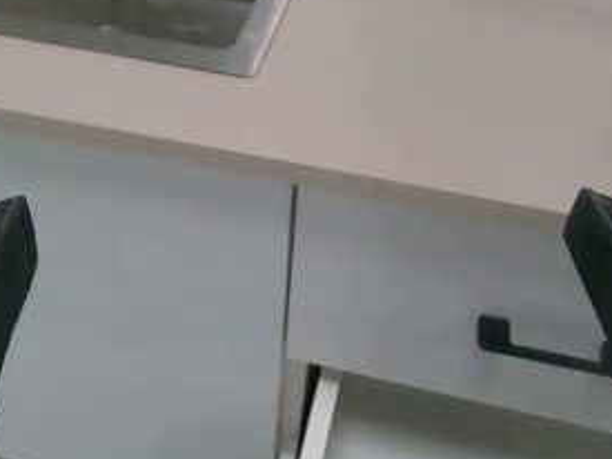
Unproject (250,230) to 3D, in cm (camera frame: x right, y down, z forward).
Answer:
(-3.5, 0.1, 43.8)

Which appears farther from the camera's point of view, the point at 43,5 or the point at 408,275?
the point at 43,5

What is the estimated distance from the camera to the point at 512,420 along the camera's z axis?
74.0cm

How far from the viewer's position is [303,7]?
0.466m

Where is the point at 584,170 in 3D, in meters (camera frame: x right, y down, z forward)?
(0.141, -0.030, 0.382)

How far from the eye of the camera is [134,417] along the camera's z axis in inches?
27.46

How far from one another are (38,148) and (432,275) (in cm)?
24.6

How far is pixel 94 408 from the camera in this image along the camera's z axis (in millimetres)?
698

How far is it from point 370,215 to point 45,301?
0.979 ft

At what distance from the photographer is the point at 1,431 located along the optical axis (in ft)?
2.599

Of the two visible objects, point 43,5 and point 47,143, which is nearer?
point 47,143

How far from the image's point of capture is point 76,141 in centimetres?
38.6

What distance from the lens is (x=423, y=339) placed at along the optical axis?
0.503 metres

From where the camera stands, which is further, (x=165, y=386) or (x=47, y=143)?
(x=165, y=386)

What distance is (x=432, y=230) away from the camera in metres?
0.407

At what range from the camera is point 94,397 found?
0.683m

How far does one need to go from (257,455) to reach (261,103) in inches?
16.70

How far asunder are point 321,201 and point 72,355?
336 millimetres

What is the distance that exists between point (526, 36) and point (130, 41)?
246 mm

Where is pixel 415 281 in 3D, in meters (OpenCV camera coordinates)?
(0.065, 0.032, 0.449)

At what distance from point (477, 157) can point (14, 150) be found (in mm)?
266
